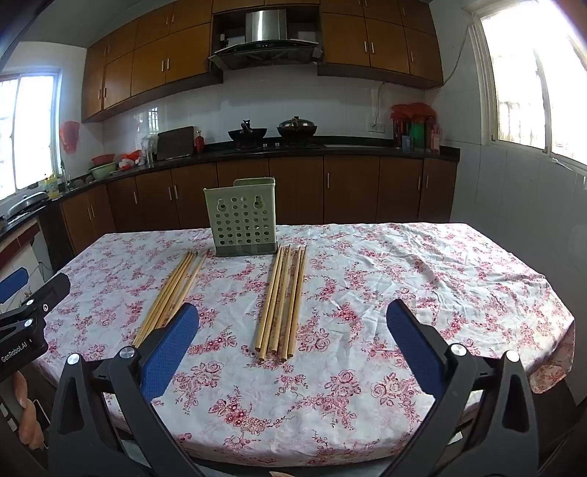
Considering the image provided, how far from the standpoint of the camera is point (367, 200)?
162.7 cm

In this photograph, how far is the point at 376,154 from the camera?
148.4cm

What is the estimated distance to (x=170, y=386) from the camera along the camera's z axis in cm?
18.2

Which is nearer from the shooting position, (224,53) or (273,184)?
(273,184)

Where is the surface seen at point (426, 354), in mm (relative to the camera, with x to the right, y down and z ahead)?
(50, 43, 66)

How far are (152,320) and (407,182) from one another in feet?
5.833

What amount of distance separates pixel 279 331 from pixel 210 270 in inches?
7.98

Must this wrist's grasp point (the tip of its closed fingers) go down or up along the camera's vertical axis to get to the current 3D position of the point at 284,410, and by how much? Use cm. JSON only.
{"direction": "down", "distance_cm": 12.9}

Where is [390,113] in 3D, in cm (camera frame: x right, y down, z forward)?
(96.6, -123.7, 184.3)

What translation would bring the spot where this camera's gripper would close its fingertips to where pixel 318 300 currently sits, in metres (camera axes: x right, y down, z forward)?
(0.036, 0.055, 0.194)

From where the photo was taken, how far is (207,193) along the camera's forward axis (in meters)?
0.389

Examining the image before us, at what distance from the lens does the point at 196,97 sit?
5.758ft

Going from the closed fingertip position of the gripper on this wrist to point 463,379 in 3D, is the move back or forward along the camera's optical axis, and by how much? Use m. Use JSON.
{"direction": "back", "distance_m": 0.084}

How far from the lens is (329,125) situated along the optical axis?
1.914m

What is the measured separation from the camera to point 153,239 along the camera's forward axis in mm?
537

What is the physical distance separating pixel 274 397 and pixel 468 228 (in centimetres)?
70.7

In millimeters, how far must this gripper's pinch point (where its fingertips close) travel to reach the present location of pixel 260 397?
140

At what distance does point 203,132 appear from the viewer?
1.905m

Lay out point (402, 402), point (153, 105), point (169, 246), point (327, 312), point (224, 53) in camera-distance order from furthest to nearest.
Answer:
point (153, 105)
point (224, 53)
point (169, 246)
point (327, 312)
point (402, 402)

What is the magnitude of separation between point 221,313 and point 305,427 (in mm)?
197

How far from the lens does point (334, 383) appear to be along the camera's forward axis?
0.655ft

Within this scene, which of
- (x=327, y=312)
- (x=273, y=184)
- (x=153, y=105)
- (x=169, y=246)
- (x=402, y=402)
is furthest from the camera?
(x=153, y=105)

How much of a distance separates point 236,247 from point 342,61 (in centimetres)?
174.4

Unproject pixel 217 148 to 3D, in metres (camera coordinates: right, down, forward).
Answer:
(-0.728, -0.854, 1.960)

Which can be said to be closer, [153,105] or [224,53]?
[224,53]

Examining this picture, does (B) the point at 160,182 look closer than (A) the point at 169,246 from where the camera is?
No

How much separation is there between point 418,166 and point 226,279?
168.6 centimetres
